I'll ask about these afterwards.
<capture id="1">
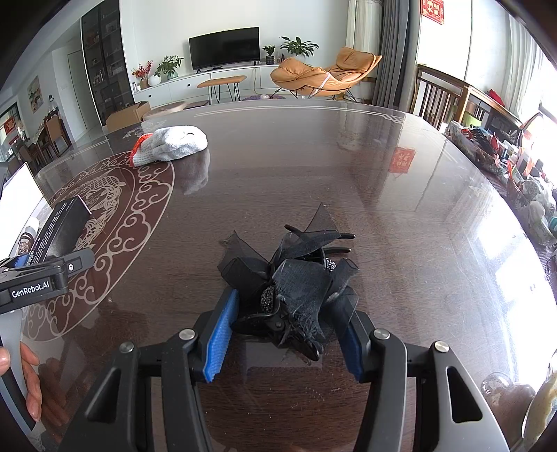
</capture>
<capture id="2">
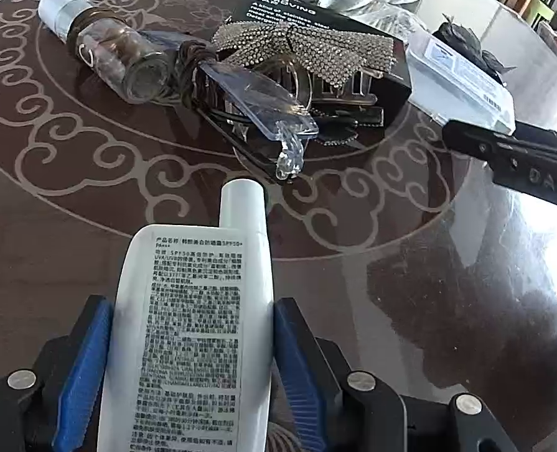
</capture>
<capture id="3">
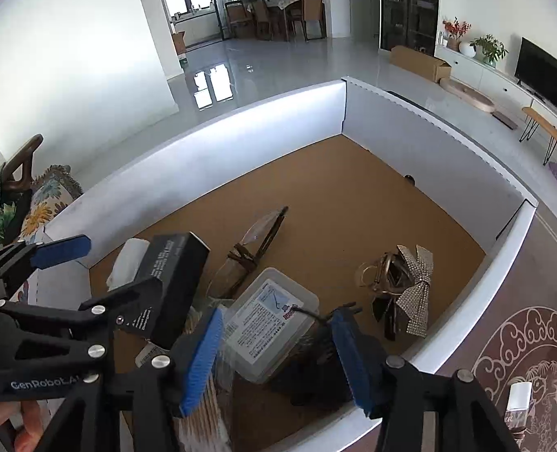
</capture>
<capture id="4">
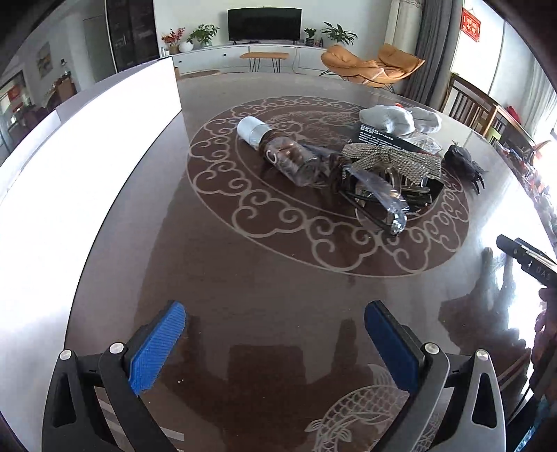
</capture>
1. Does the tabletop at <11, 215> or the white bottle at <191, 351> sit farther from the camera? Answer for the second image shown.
The tabletop.
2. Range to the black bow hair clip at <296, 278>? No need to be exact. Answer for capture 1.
103 millimetres.
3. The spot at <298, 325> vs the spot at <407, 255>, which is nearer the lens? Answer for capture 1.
The spot at <298, 325>.
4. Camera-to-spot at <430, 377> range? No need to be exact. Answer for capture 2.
151 millimetres.
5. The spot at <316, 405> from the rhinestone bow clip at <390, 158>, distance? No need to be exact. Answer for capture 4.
172 millimetres.
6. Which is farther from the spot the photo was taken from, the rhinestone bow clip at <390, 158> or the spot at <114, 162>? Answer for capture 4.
The spot at <114, 162>.
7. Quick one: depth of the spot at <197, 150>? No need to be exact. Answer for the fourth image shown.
210 millimetres.
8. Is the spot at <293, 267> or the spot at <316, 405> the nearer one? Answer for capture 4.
The spot at <316, 405>.
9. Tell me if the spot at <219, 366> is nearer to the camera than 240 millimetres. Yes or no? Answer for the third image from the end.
Yes.
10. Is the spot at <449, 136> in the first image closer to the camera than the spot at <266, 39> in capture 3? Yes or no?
Yes.
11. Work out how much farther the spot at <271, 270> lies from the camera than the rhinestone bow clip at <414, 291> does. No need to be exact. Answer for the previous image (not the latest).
47 millimetres.
